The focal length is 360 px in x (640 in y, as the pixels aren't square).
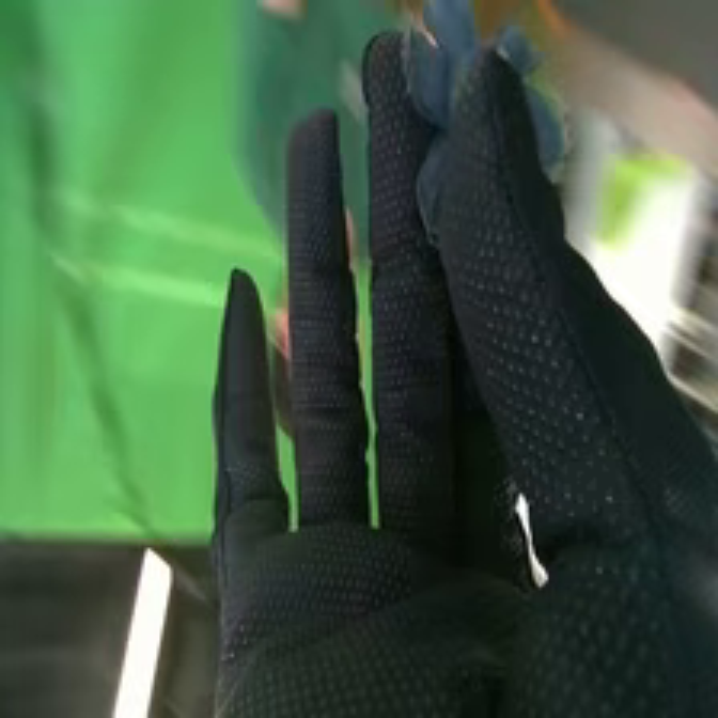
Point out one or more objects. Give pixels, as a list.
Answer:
- blue flower (431, 72)

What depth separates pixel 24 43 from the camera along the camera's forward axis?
3.118ft

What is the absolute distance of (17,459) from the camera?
1081 millimetres

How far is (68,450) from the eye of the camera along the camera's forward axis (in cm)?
114.4

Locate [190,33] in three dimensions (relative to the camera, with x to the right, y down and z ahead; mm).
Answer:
(-511, -541, 1069)

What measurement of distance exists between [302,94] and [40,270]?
84.2cm

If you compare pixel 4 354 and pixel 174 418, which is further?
pixel 174 418

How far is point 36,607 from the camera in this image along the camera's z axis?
2.036m

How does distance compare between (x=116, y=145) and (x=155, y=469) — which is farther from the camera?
(x=155, y=469)

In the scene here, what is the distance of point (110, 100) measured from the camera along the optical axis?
3.373 ft

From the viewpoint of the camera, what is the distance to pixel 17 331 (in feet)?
3.290

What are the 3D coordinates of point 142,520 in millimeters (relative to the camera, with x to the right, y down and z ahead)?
(-807, 339, 1319)

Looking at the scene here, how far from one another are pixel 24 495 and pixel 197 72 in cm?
91.6

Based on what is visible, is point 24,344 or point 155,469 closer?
point 24,344

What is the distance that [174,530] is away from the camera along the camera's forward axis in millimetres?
1380

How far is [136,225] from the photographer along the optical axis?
3.590ft

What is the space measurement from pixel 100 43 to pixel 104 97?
3.23 inches

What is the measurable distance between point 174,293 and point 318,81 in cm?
70.5
